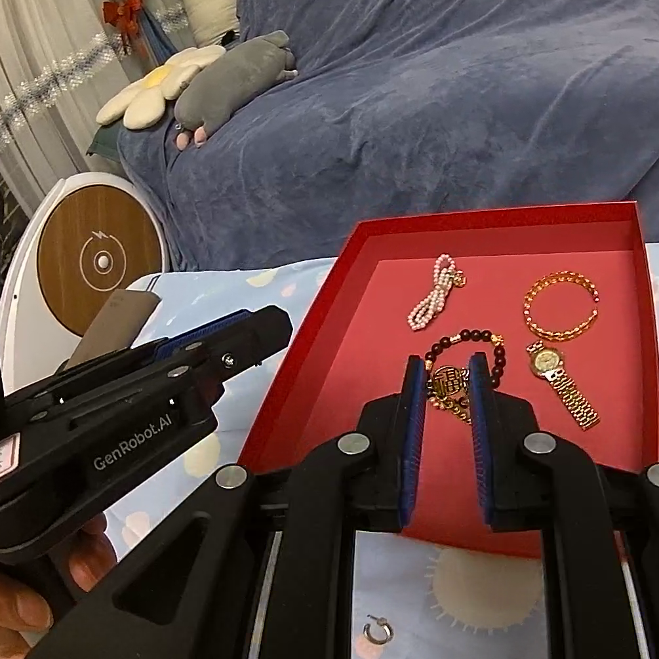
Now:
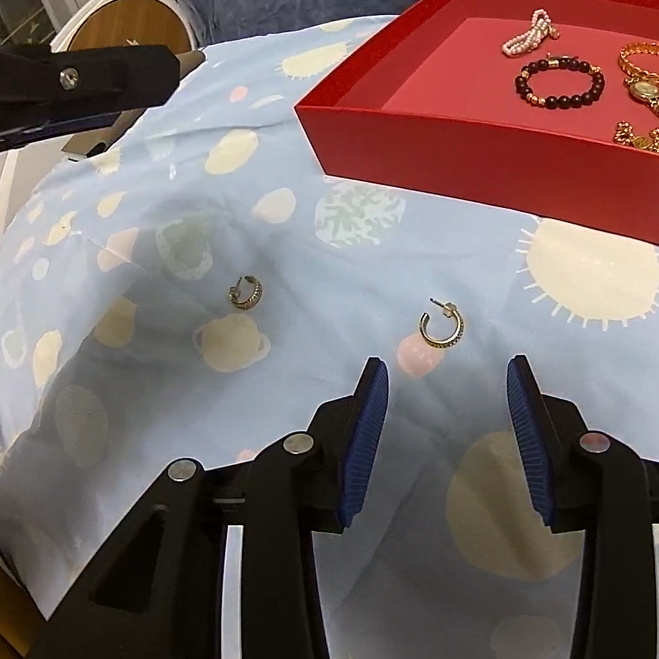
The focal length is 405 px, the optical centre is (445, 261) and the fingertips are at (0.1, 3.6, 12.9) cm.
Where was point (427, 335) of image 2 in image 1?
[369, 637]
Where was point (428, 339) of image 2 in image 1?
[371, 640]
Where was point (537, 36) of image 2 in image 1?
[440, 297]
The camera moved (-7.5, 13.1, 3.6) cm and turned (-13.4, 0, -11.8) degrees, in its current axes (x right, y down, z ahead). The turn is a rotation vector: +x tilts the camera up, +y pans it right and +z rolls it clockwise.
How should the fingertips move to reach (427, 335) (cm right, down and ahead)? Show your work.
In image 1: (369, 637)
Lens distortion: too large to triangulate
Depth ≈ 15.8 cm
Right of the camera = (x - centre x) × depth / focal length = (427 - 445) × 15.8 / 405 = -0.7 cm
Down from the camera = (y - centre y) × depth / focal length = (335 - 261) × 15.8 / 405 = 2.9 cm
Offset = (right, down, depth) - fingertips = (-0.7, 2.9, 15.8) - (0.1, 3.6, 12.9) = (-0.8, -0.7, 2.9) cm
Would the fingertips close on that exact spot? no
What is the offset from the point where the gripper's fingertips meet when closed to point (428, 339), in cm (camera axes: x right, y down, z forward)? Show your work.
In image 1: (371, 640)
Lens distortion: too large to triangulate
Depth ≈ 15.7 cm
Right of the camera = (x - centre x) × depth / focal length = (428 - 445) × 15.7 / 405 = -0.7 cm
Down from the camera = (y - centre y) × depth / focal length = (339 - 261) × 15.7 / 405 = 3.0 cm
Offset = (right, down, depth) - fingertips = (-0.7, 3.0, 15.7) - (0.1, 3.6, 12.9) = (-0.8, -0.6, 2.8) cm
Would the fingertips close on that exact spot? no
